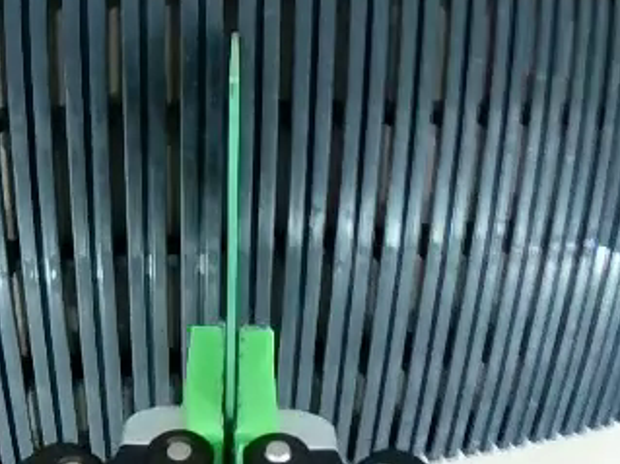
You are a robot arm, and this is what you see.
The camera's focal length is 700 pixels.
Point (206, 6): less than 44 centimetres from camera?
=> yep
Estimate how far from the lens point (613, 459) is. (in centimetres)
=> 33.0 centimetres
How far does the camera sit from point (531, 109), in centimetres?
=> 21.6 centimetres
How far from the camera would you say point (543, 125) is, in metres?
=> 0.222 metres
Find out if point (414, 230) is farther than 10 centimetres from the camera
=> yep
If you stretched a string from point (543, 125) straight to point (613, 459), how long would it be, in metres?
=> 0.205 metres
